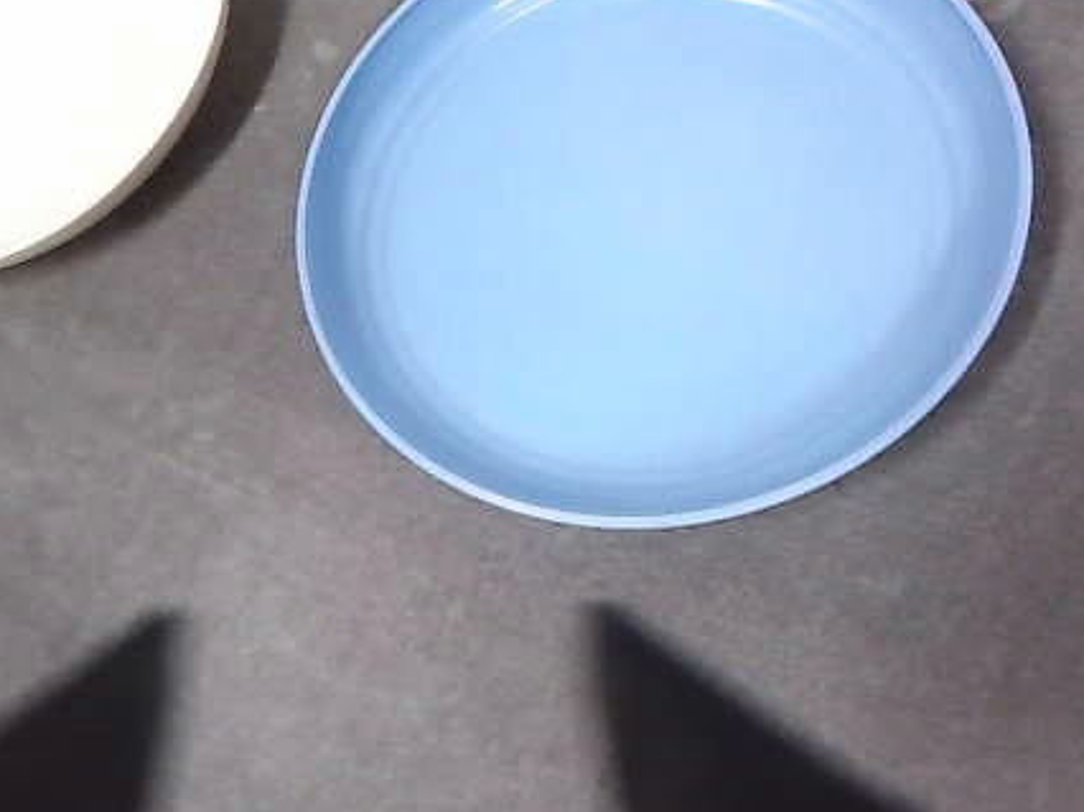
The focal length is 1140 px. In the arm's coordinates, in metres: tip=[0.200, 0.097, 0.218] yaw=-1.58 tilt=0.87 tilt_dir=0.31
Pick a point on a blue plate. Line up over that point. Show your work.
Blue plate: pixel (662, 199)
Going straight down, the gripper lands at: (641, 799)
Offset right in the picture ≈ 0.023 m
Offset up in the picture ≈ 0.166 m
Picture right, in the arm's axes = (cos(yaw), sin(yaw)) = (cos(-1.58), sin(-1.58)) = (-0.009, -1.000)
Picture up, in the arm's axes = (-sin(yaw), cos(yaw)) = (1.000, -0.009)
Move = offset right × picture right + offset up × picture up = 0.023 × (-0.009, -1.000) + 0.166 × (1.000, -0.009) = (0.166, -0.024) m
New position = tip + move = (0.200, 0.097) + (0.166, -0.024) = (0.366, 0.073) m
Length of the move = √(0.166² + (-0.024)²) = 0.168 m
Lined up already (within 0.02 m)? 0.168 ≥ 0.02, so no
